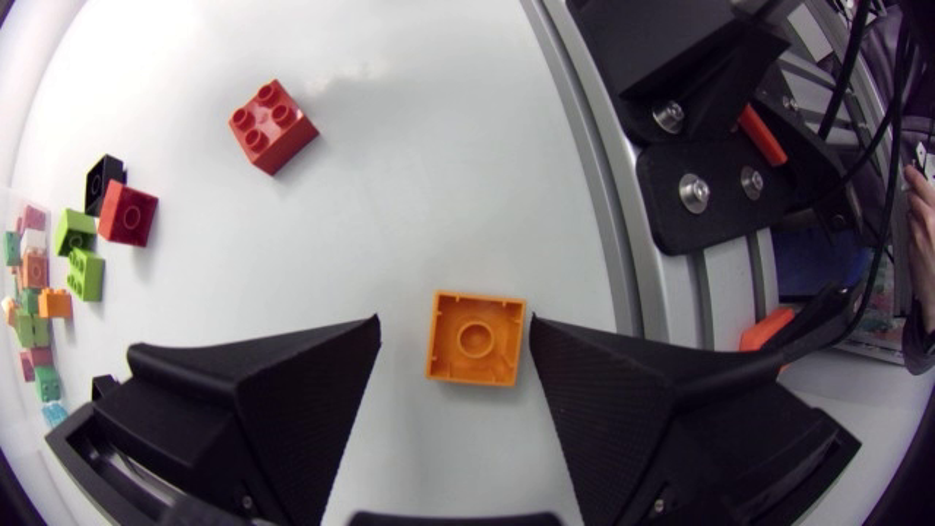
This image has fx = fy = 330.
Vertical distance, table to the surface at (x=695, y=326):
3.7 cm
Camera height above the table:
13.6 cm
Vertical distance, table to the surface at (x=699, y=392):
9.8 cm
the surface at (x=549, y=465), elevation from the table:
0.0 cm
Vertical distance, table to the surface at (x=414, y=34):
0.0 cm
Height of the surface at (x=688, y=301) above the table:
3.8 cm
